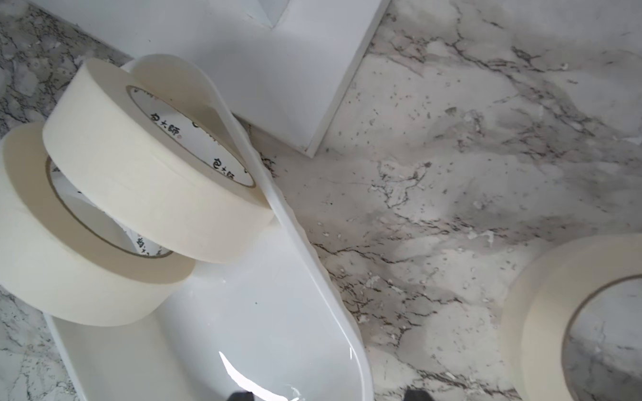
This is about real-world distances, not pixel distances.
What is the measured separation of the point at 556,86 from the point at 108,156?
9.61 inches

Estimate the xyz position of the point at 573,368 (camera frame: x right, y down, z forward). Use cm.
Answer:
(15.1, 9.4, 18.5)

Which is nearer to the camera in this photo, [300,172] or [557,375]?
[557,375]

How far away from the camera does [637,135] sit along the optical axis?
19.2 cm

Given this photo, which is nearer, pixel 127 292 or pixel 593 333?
pixel 127 292

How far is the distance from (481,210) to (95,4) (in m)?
0.324

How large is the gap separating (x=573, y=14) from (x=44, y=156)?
0.992 ft

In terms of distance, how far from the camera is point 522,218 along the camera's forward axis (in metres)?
0.199

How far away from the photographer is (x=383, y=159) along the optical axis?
22.1 cm

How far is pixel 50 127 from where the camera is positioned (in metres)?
0.138

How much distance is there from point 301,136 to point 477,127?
11.3cm

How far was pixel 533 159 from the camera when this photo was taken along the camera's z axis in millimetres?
202

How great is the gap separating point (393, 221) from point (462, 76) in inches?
3.84

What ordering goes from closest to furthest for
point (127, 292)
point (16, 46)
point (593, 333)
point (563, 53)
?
point (127, 292) < point (593, 333) < point (563, 53) < point (16, 46)

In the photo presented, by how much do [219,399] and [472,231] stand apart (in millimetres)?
206

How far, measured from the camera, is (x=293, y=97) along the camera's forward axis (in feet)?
0.718

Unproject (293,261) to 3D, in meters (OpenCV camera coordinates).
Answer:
(-0.018, 0.039, 0.214)

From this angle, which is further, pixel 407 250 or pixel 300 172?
pixel 300 172

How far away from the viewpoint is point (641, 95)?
0.194 m

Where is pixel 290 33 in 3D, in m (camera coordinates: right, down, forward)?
(-0.021, -0.102, 0.224)

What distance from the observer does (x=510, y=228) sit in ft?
0.657

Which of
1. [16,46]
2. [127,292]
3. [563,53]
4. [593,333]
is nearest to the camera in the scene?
[127,292]

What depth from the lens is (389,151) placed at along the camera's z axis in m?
0.221
